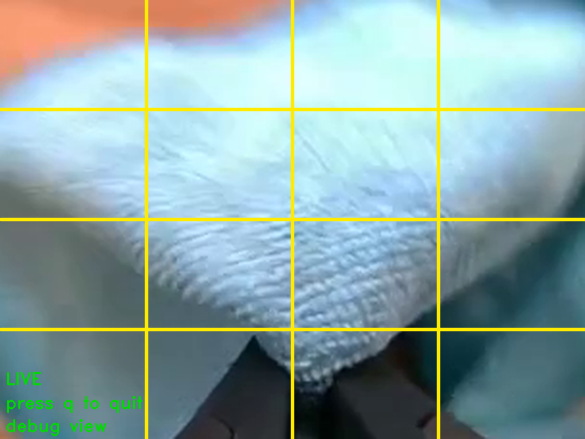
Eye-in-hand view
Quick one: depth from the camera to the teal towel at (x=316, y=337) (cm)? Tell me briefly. Approximately 9.3 cm.
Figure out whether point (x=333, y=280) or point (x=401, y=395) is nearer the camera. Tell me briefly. Point (x=401, y=395), it seems.
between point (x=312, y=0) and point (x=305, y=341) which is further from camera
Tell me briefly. Point (x=312, y=0), by depth.
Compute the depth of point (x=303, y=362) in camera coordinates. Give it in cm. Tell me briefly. It's about 8.8 cm away.
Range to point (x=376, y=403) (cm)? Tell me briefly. Looks like 7.7 cm.
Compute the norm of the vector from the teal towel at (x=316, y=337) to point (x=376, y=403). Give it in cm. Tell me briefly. Just about 1.8 cm.
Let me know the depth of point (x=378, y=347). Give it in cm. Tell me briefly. Approximately 9.6 cm.
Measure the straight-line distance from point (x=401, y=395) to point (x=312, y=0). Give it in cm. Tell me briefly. Roughly 14.2 cm in a straight line.
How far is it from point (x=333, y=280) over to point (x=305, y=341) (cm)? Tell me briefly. Looks like 1.2 cm.
